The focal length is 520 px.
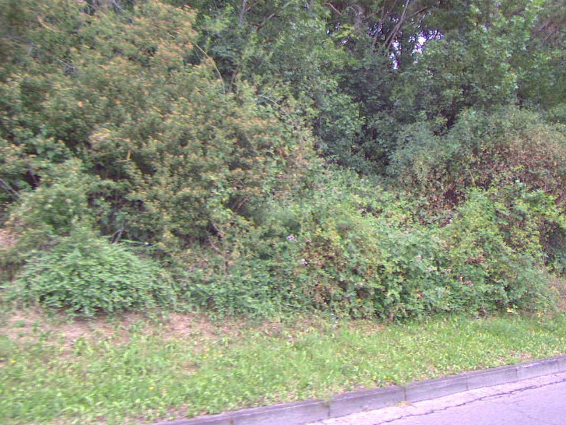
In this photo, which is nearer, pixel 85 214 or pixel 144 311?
pixel 144 311

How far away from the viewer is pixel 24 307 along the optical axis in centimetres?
491

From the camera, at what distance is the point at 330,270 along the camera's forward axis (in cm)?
699

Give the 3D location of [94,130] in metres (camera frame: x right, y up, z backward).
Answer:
(-2.27, 0.94, -6.14)

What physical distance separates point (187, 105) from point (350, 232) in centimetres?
276

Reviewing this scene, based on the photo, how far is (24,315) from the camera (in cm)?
483

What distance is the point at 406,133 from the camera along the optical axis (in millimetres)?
10950

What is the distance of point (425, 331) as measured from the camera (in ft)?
22.2

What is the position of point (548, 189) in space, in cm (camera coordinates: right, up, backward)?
(432, 34, -879)

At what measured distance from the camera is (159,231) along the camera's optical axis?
6320 millimetres

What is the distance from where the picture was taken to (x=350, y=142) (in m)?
14.0

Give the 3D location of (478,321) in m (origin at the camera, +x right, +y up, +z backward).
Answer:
(2.83, -1.53, -7.65)

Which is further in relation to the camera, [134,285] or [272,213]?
[272,213]

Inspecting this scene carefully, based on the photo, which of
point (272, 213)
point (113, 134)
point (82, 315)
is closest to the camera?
point (82, 315)

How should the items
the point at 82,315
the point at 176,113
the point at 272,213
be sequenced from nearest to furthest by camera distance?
the point at 82,315, the point at 176,113, the point at 272,213

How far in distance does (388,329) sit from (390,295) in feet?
2.50

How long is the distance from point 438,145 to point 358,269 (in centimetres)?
422

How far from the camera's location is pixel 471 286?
8.45 m

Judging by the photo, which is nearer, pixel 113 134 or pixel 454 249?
pixel 113 134

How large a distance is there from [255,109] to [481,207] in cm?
471

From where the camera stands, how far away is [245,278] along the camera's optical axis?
21.1 ft

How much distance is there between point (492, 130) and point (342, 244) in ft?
17.0

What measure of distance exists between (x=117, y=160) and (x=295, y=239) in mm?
2558
